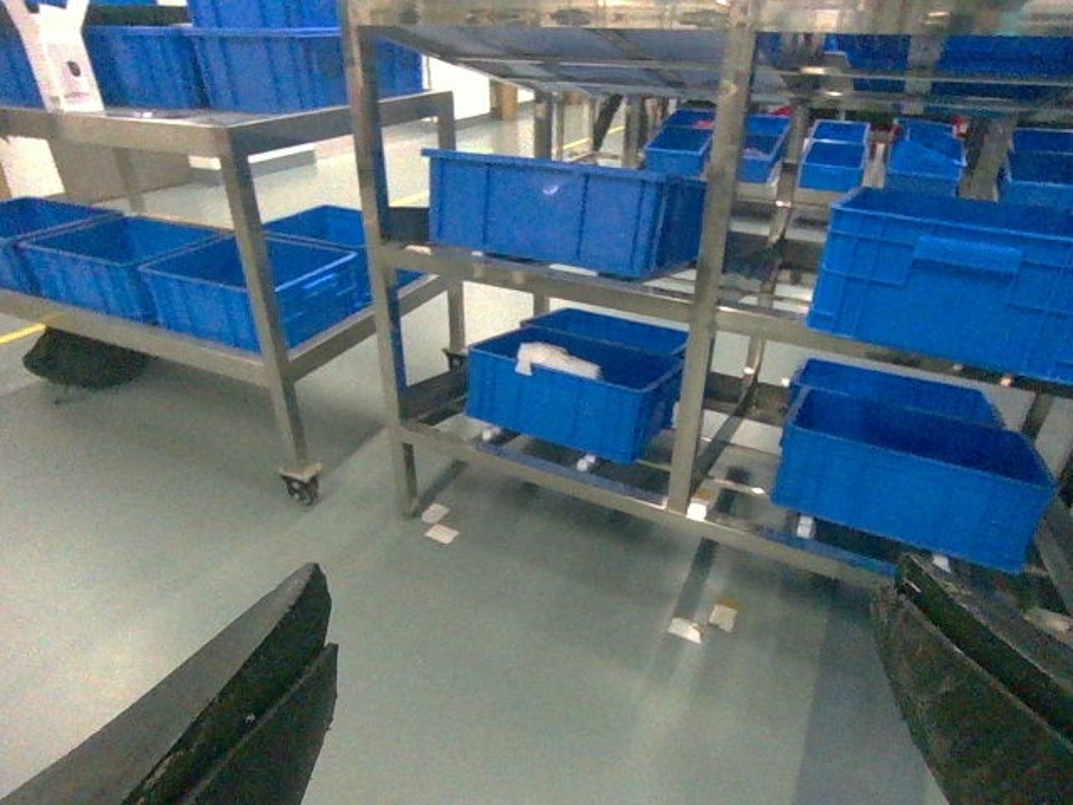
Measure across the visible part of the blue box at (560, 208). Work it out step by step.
Real size ~ 16.8 cm
Endpoints: (554, 262), (566, 164)
Size in the image = sqrt((566 - 554)**2 + (262 - 164)**2) = 99 px
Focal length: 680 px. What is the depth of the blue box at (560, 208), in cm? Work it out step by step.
Distance from the camera = focal length * real size / size in the image = 680 * 16.8 / 99 = 115.4 cm
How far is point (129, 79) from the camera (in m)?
1.635
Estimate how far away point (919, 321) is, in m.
0.852
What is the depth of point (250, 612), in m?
0.084
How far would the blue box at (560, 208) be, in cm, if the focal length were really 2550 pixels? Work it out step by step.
Distance from the camera = focal length * real size / size in the image = 2550 * 16.8 / 99 = 432.7 cm
